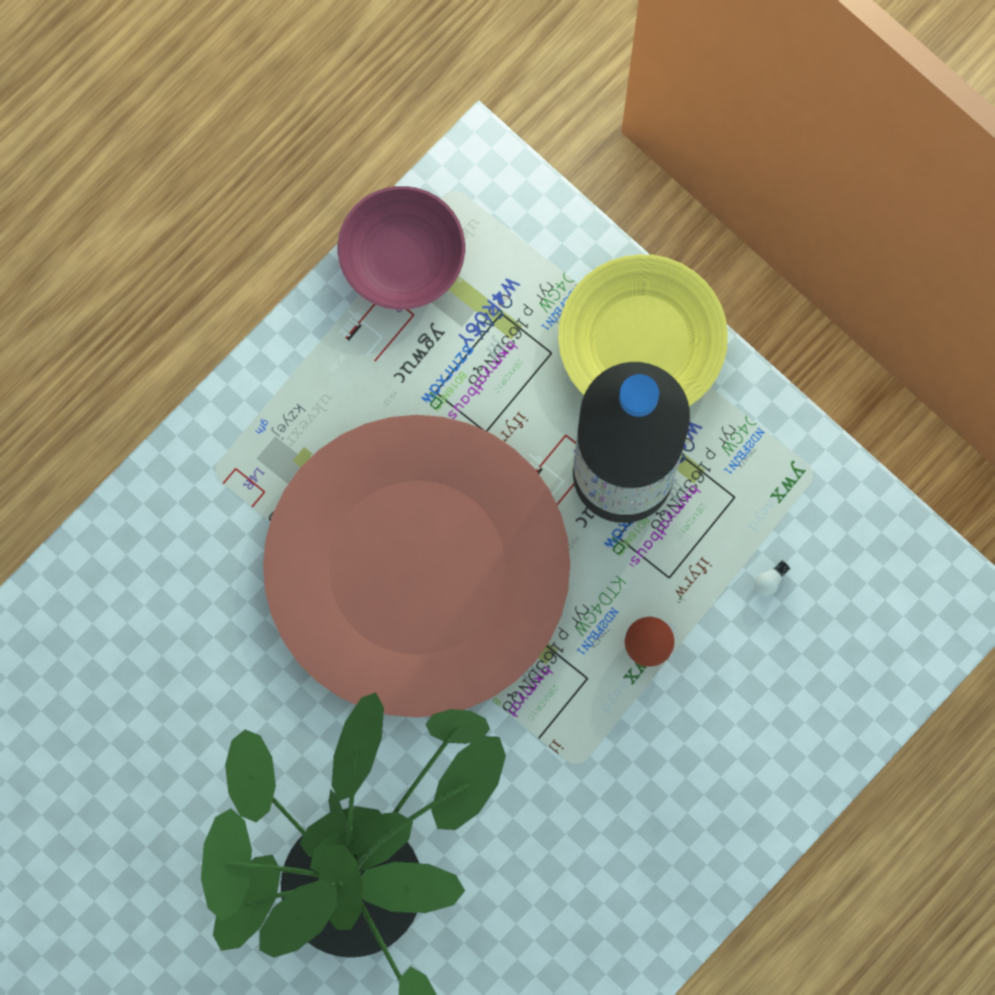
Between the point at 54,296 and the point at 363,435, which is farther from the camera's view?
the point at 54,296

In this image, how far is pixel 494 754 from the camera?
7.597ft

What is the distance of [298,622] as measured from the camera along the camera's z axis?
2715 millimetres

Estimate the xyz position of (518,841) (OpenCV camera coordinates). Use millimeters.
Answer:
(18, 292, 2694)

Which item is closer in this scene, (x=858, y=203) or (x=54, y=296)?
(x=858, y=203)

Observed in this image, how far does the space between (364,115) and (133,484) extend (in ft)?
2.863

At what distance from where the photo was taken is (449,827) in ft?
7.664

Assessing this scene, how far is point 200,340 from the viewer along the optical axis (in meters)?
3.455

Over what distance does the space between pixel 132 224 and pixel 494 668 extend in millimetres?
975

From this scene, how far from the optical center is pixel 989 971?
3326 mm

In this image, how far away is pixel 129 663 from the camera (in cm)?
272.2

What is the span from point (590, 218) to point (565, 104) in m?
0.733

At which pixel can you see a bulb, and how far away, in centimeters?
(771, 579), 271.8 centimeters

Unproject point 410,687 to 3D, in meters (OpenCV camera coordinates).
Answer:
(-0.074, 0.162, 2.706)

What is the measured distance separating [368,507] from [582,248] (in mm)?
299

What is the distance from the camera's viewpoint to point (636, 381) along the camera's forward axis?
8.041ft

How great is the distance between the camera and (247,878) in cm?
243.3

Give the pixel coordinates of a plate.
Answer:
(417, 565)

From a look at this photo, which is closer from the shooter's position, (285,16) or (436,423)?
(436,423)
